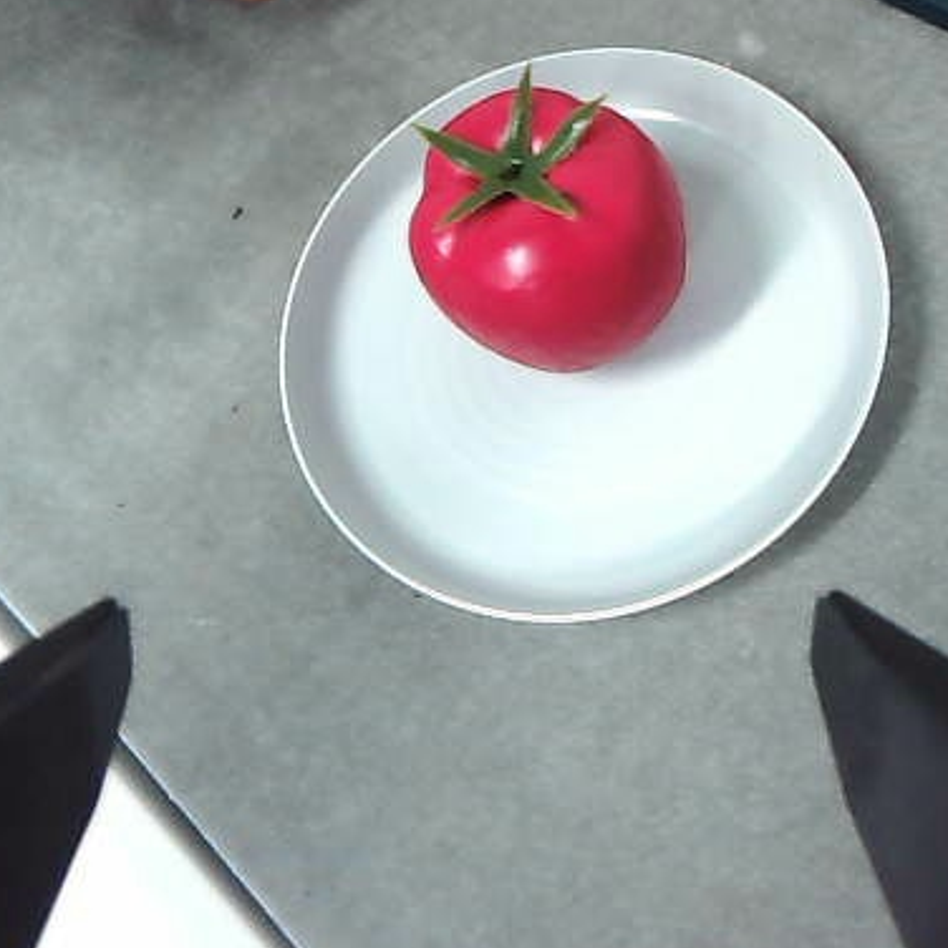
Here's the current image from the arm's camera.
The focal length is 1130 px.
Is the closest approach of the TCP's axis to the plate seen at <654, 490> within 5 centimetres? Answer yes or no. no
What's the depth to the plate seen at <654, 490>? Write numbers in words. thirty-three centimetres
